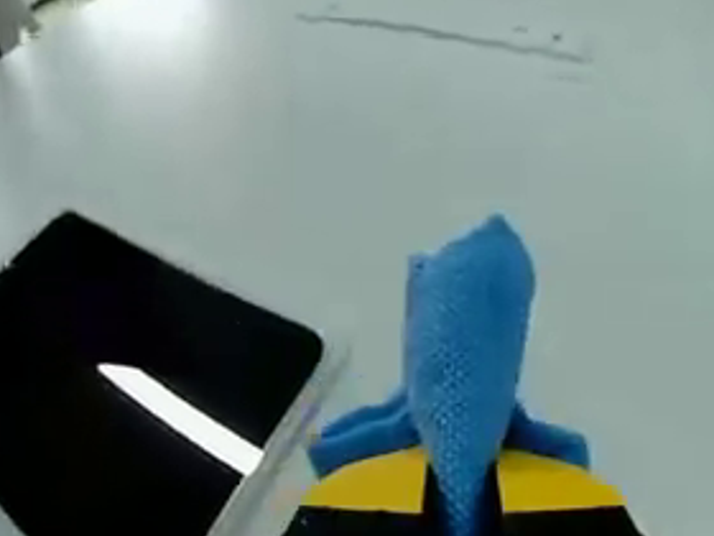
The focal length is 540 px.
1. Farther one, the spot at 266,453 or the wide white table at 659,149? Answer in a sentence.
As for the spot at 266,453 and the wide white table at 659,149, the farther away is the wide white table at 659,149.
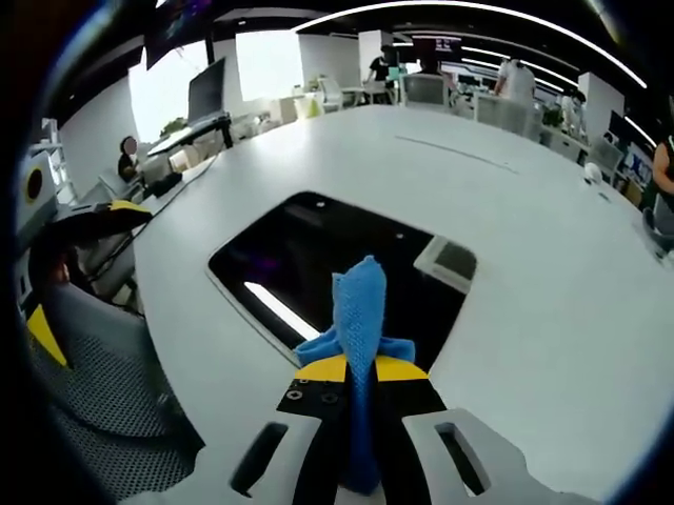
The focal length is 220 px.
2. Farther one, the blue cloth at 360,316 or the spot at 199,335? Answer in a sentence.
As for the blue cloth at 360,316 and the spot at 199,335, the farther away is the spot at 199,335.
